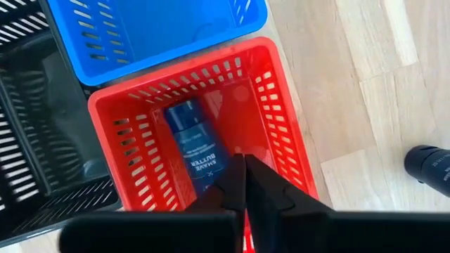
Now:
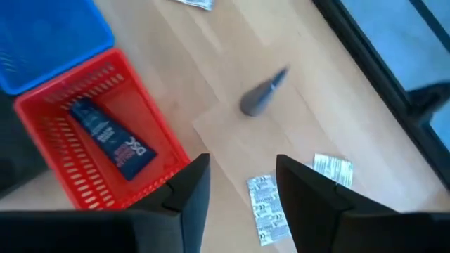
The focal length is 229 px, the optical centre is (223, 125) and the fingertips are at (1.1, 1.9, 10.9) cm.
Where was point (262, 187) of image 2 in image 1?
out of view
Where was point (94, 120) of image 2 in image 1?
[195, 138]
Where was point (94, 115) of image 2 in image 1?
[198, 132]
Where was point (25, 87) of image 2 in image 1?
[109, 77]
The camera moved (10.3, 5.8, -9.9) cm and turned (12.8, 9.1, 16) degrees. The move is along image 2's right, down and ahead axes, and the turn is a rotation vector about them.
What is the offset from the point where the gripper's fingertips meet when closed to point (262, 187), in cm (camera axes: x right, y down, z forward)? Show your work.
In image 1: out of view, so can't triangulate
Depth by eye ≈ 28.8 cm
Right of the camera = (x − centre x) × depth ÷ focal length = (262 − 223) × 28.8 ÷ 229 = 4.9 cm
Down from the camera = (y − centre y) × depth ÷ focal length = (187 − 125) × 28.8 ÷ 229 = 7.8 cm
Offset = (right, down, depth) − fingertips = (4.9, 7.8, 28.8) − (1.1, 1.9, 10.9) = (3.8, 5.9, 17.9) cm
Between the fingers? no
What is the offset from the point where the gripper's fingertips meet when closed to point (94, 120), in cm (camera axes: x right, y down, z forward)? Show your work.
In image 1: (195, 138)
Lens distortion: small
Without the rotation = (195, 138) rotated by (-12.8, -9.1, -16) degrees = (168, 205)
Disparity in y = 205 − 120 = 85 px
Pixels from centre = 205 − 125 = 80 px
Depth = (focal length × move down − pixels from centre × move ahead) ÷ disparity = (229 × 5.8 − 80 × (-9.9)) ÷ 85 = (1328.2 − (-792)) ÷ 85 = 2120.2 ÷ 85 = 24.9 cm
Right of the camera ≈ -14.2 cm
Down from the camera ≈ -0.5 cm
Offset = (right, down, depth) − fingertips = (-14.2, -0.5, 24.9) − (1.1, 1.9, 10.9) = (-15.3, -2.4, 14.0) cm
Between the fingers? no
